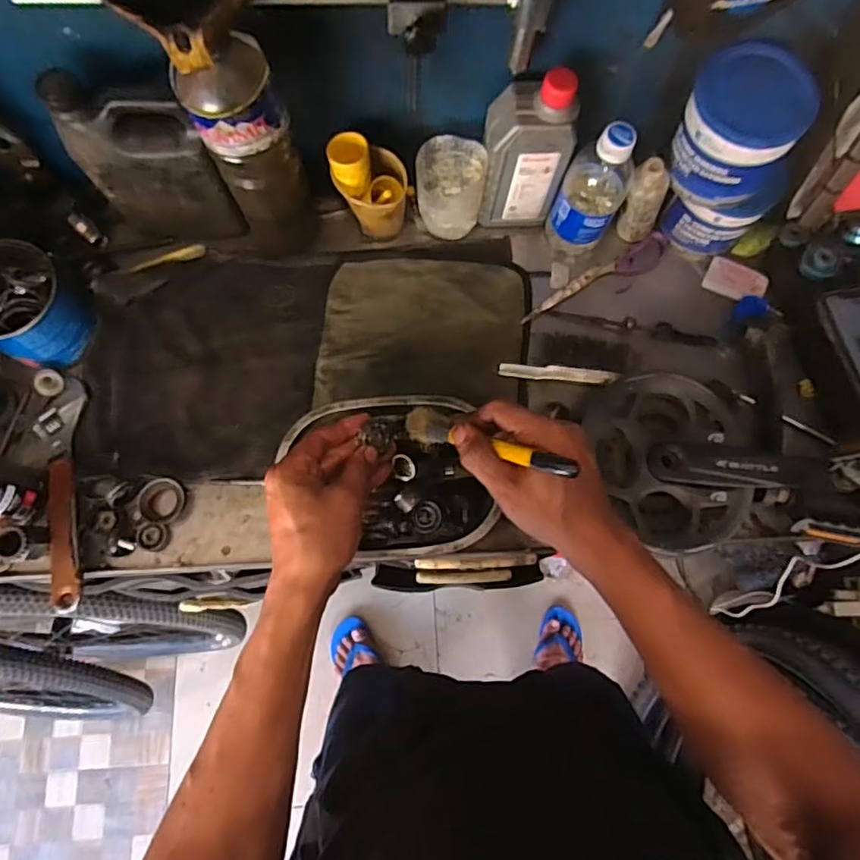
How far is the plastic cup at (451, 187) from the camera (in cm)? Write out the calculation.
Opposite edges: (451, 134), (451, 240)
Real size ≈ 11.3 cm
Size in the image = 240 - 134 = 106 px
Focal length ≈ 580 px
Depth = focal length * real size / size in the image = 580 * 11.3 / 106 = 61.8 cm
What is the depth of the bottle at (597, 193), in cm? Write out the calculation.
Opposite edges: (622, 120), (565, 249)
Real size ≈ 14.4 cm
Size in the image = sqrt((622 - 565)^2 + (249 - 120)^2) = 141 px
Depth = focal length * real size / size in the image = 580 * 14.4 / 141 = 59.2 cm
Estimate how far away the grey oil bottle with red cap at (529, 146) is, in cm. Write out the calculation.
Opposite edges: (548, 69), (541, 223)
Real size ≈ 15.6 cm
Size in the image = sqrt((548 - 541)^2 + (223 - 69)^2) = 154 px
Depth = focal length * real size / size in the image = 580 * 15.6 / 154 = 58.8 cm
